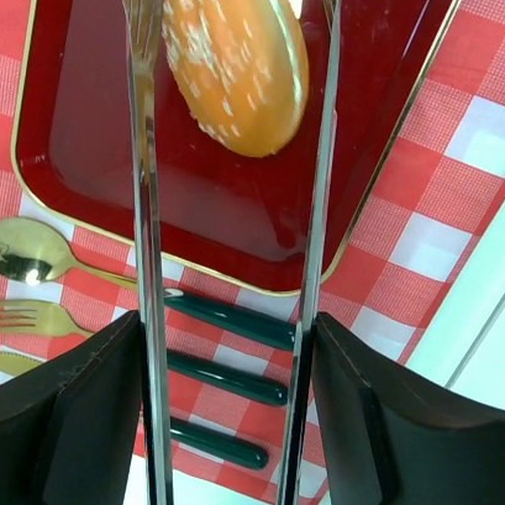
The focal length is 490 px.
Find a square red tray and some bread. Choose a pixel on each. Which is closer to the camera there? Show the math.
Square red tray: pixel (95, 126), depth ≈ 23.4 cm
Bread: pixel (237, 57), depth ≈ 18.3 cm
Depths: 18.3 < 23.4
Answer: bread
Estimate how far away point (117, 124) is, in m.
0.23
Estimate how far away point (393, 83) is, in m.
0.21
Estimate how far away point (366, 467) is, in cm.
7.9
